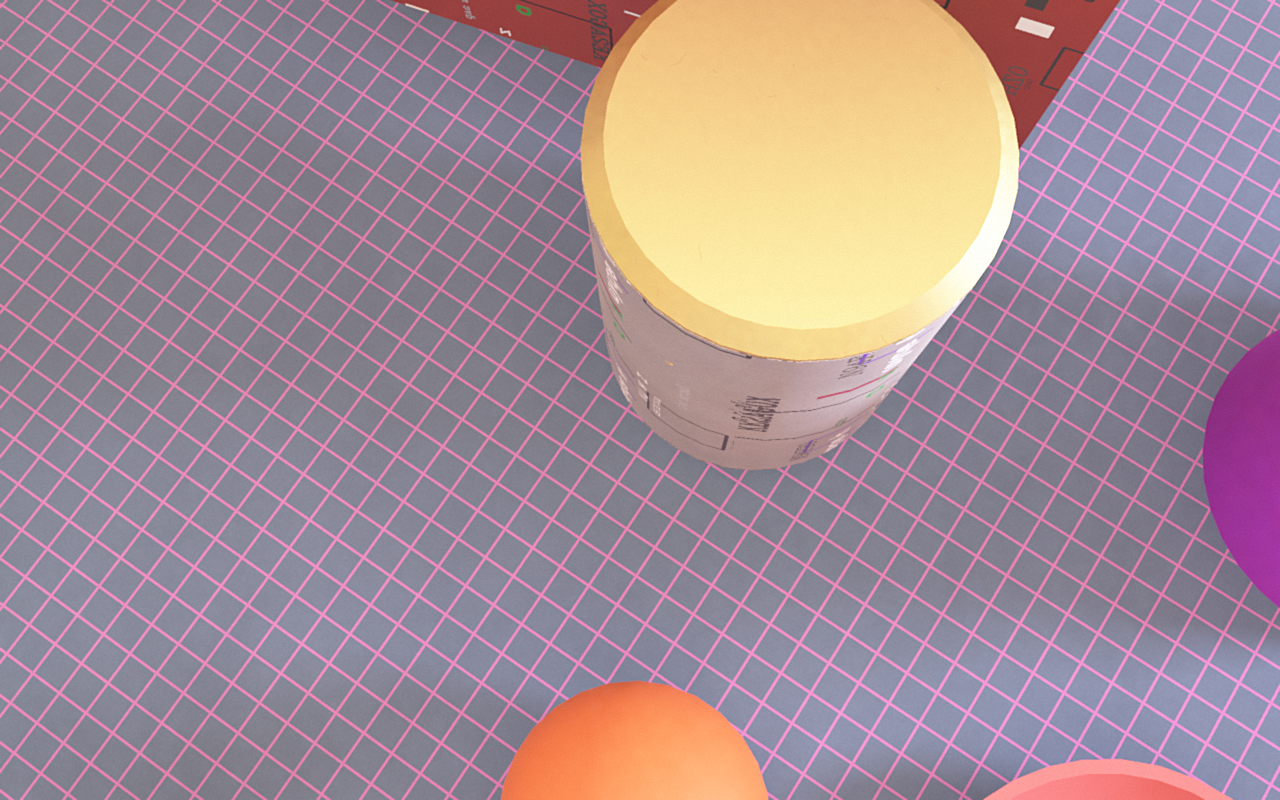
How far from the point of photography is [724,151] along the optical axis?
197mm

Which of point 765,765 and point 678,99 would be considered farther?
point 765,765

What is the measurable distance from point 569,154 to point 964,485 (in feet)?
0.437

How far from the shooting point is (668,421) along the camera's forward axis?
0.887 feet

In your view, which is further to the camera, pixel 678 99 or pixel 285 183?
pixel 285 183

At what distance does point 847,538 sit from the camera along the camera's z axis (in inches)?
11.50

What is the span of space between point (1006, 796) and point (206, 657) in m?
0.188

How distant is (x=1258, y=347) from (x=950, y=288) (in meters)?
0.143

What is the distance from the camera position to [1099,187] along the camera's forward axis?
312mm

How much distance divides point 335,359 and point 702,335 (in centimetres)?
14.1

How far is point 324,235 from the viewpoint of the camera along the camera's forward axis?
312 millimetres

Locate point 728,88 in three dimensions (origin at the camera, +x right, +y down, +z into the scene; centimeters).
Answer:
(1.5, -5.2, 20.0)

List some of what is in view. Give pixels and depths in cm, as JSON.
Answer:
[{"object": "can", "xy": [787, 212], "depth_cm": 19.5}]

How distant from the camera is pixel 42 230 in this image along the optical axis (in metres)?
0.314

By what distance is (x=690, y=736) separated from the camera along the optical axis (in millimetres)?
236

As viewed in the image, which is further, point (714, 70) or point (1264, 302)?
point (1264, 302)

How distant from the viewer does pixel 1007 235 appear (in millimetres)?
310

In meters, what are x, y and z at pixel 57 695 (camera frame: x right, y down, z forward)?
(-0.140, 0.071, 0.286)
